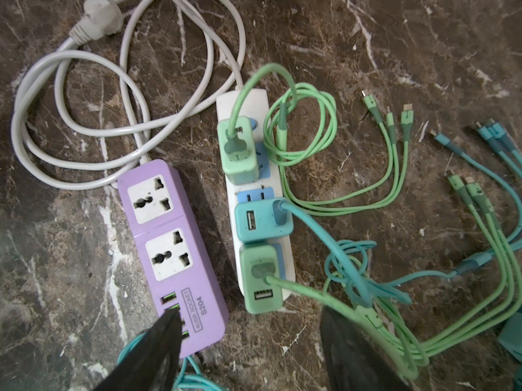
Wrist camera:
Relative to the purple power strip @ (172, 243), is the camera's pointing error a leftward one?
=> no
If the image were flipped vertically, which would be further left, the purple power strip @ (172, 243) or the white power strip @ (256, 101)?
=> the purple power strip
